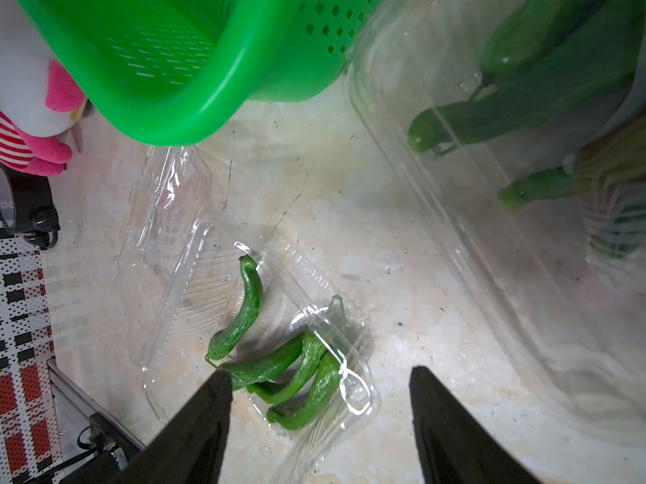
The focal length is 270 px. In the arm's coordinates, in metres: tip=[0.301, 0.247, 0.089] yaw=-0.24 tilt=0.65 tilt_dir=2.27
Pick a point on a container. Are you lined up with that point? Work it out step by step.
Container: at (579, 269)
Going straight down, the gripper lands at: (388, 317)
Error right in the image ≈ 0.083 m
Error up in the image ≈ 0.037 m
Image right, in the arm's axes = (cos(yaw), sin(yaw)) = (cos(-0.24), sin(-0.24)) = (0.971, -0.238)
Image up, in the arm's axes = (-sin(yaw), cos(yaw)) = (0.238, 0.971)
Move = error right × image right + error up × image up = 0.083 × (0.971, -0.238) + 0.037 × (0.238, 0.971) = (0.089, 0.016) m
New position = tip + move = (0.301, 0.247) + (0.089, 0.016) = (0.390, 0.263) m
Length of the move = √(0.089² + 0.016²) = 0.090 m
Lined up (within 0.02 m)? 0.090 ≥ 0.02, so no
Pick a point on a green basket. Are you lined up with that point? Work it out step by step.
Green basket: at (168, 63)
Going straight down, the gripper lands at: (388, 317)
Error right in the image ≈ -0.098 m
Error up in the image ≈ 0.130 m
Image right, in the arm's axes = (cos(yaw), sin(yaw)) = (cos(-0.24), sin(-0.24)) = (0.971, -0.238)
Image up, in the arm's axes = (-sin(yaw), cos(yaw)) = (0.238, 0.971)
Move = error right × image right + error up × image up = -0.098 × (0.971, -0.238) + 0.130 × (0.238, 0.971) = (-0.064, 0.150) m
New position = tip + move = (0.301, 0.247) + (-0.064, 0.150) = (0.237, 0.397) m
Length of the move = √((-0.064)² + 0.150²) = 0.163 m
Lined up (within 0.02 m)? 0.163 ≥ 0.02, so no
